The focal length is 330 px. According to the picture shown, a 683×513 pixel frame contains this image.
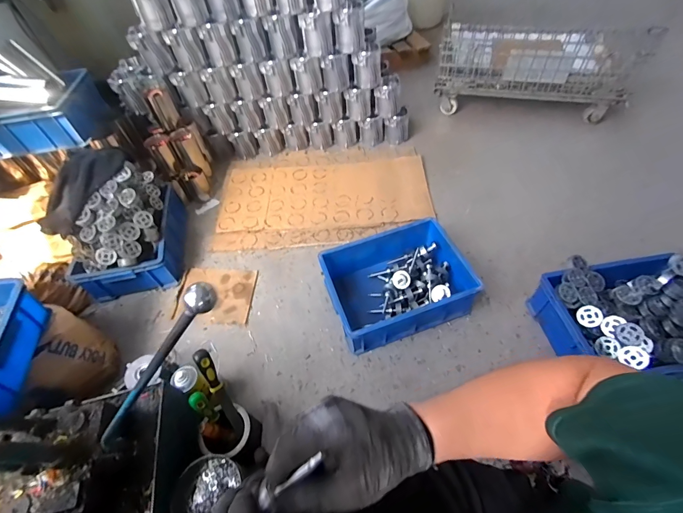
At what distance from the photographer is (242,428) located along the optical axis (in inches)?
29.17

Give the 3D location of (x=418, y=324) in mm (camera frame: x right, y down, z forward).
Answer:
(224, 197, 956)

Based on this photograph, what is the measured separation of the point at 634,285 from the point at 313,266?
2.926 feet

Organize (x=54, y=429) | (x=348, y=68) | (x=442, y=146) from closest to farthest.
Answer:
1. (x=54, y=429)
2. (x=348, y=68)
3. (x=442, y=146)

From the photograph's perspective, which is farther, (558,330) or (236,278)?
(236,278)

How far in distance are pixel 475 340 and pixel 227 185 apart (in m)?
1.13

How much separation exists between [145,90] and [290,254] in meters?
0.82

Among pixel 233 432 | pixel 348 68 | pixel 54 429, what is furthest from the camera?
pixel 348 68

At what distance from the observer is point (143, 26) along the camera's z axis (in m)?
1.13

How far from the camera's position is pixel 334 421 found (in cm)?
28.7

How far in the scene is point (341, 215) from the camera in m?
1.27

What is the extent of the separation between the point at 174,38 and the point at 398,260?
1.10 m

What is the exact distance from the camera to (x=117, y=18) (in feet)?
6.81

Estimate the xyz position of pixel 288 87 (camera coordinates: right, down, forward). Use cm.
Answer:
(-21.5, -68.3, 133.2)

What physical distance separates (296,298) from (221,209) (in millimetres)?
533

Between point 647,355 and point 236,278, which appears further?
point 236,278

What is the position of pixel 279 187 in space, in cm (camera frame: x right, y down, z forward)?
(-26.4, -29.0, 139.2)

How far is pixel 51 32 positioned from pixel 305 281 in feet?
6.93

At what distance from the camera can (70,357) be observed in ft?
2.79

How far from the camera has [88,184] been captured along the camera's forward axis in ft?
3.11

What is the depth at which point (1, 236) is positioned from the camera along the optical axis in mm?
1078

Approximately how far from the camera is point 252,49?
1220 mm
